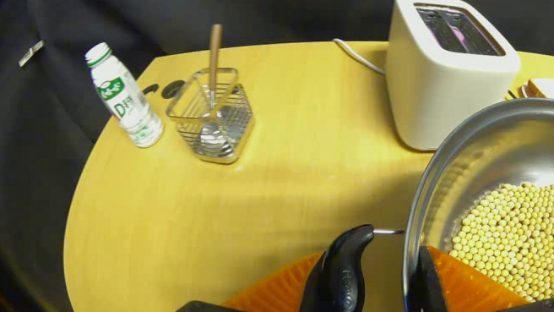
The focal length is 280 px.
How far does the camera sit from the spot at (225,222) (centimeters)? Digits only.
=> 33.3
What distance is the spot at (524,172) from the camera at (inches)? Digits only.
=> 6.5
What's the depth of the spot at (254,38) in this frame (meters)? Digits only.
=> 0.641
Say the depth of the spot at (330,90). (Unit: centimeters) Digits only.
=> 43.8
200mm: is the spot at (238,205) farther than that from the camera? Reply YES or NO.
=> YES
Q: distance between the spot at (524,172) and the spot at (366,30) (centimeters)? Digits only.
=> 55.7
